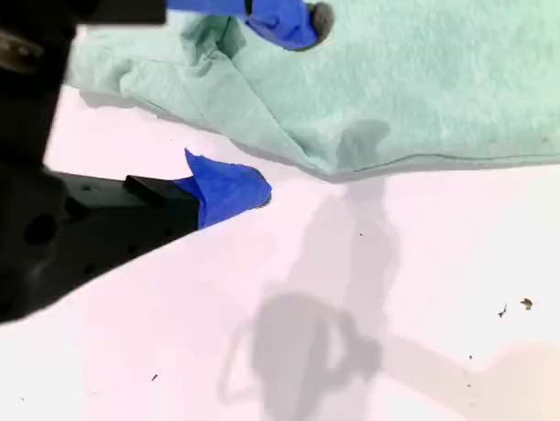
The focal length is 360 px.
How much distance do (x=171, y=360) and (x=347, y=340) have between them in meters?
0.099

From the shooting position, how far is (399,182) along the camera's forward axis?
0.125 metres

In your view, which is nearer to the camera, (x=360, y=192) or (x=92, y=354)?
(x=360, y=192)

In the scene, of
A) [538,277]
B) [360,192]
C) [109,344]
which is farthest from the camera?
[109,344]

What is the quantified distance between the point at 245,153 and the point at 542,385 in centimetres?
13.7

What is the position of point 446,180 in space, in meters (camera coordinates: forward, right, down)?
(0.116, 0.054, -0.010)

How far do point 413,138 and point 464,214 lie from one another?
29 millimetres

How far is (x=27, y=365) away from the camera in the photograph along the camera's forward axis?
0.883 feet

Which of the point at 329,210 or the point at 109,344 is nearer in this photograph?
the point at 329,210

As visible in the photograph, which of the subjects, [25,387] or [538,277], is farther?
[25,387]

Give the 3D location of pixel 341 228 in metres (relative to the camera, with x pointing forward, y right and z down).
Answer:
(0.136, 0.023, 0.007)

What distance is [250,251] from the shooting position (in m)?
0.161

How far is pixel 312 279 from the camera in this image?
14.0 cm

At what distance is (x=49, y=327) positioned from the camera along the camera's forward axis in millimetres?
262

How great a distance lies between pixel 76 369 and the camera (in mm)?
230

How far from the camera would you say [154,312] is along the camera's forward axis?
0.194 metres

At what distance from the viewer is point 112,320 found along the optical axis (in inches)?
8.49

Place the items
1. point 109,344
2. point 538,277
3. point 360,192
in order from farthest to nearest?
point 109,344 → point 360,192 → point 538,277

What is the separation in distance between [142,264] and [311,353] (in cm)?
12.0

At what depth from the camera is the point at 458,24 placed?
4.46 inches

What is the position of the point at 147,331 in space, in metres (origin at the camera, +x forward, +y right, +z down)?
(0.194, -0.072, 0.066)

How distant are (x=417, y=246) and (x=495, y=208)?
26mm

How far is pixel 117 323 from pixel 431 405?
17.7cm
